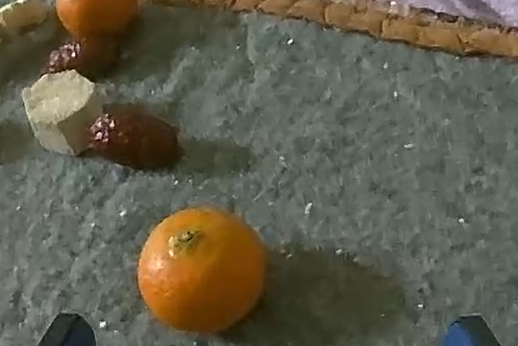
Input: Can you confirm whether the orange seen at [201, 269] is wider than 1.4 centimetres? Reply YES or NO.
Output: YES
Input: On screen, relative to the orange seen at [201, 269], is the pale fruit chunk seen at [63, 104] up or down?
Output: up
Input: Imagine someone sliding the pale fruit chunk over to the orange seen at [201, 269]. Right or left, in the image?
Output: right
